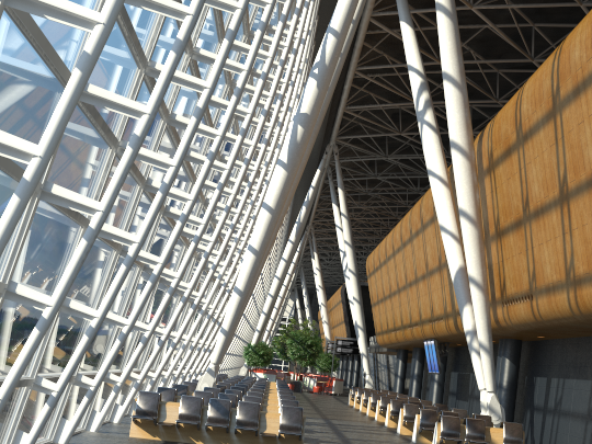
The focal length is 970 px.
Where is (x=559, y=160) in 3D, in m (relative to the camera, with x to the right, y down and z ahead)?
(4.96, -1.10, 19.12)

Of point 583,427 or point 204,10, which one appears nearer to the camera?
point 204,10

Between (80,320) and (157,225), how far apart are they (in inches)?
160

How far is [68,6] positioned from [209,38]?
33.0ft

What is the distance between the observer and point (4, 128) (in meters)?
8.79

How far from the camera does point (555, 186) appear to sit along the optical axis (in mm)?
19546

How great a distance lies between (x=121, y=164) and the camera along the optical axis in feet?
33.5

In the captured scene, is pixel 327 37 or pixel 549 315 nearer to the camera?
pixel 549 315

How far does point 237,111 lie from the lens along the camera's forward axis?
61.3ft

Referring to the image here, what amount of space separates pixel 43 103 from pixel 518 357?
21.8 meters

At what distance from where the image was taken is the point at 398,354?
5281 cm

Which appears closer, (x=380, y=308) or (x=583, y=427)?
(x=583, y=427)

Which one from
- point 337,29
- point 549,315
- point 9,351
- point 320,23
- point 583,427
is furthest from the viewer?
point 320,23

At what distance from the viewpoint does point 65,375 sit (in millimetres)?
12537

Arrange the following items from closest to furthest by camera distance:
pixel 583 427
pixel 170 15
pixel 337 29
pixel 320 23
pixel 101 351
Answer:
1. pixel 170 15
2. pixel 101 351
3. pixel 583 427
4. pixel 337 29
5. pixel 320 23

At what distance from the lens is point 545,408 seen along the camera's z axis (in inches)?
1040

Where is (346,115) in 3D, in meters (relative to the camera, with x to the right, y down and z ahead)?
(3.00, -6.26, 60.29)

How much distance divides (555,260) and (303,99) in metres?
7.99

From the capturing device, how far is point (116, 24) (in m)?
11.4

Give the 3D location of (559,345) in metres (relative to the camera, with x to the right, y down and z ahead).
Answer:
(6.96, 3.30, 25.97)

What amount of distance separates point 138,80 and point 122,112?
2928 mm

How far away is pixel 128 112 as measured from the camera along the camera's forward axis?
10.4 meters

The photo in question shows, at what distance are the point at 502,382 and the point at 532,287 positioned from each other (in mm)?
7598
